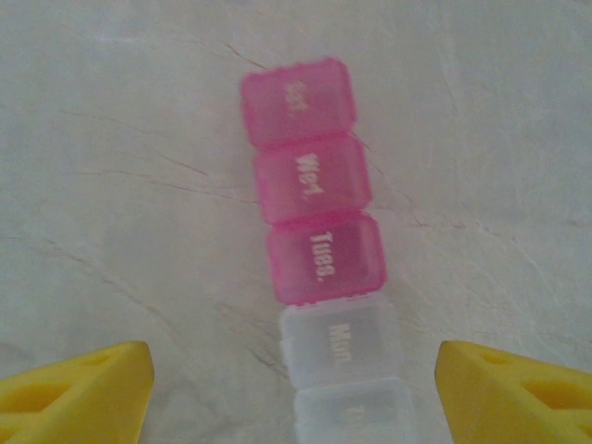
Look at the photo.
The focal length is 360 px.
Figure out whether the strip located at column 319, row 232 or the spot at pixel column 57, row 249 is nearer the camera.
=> The strip located at column 319, row 232.
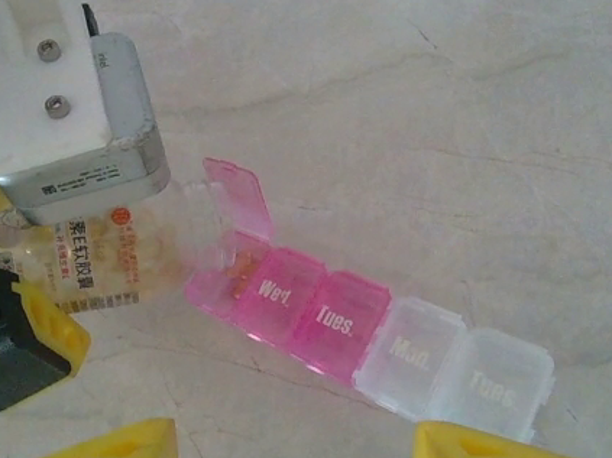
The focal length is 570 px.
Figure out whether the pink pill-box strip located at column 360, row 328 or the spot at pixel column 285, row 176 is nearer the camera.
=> The pink pill-box strip located at column 360, row 328.
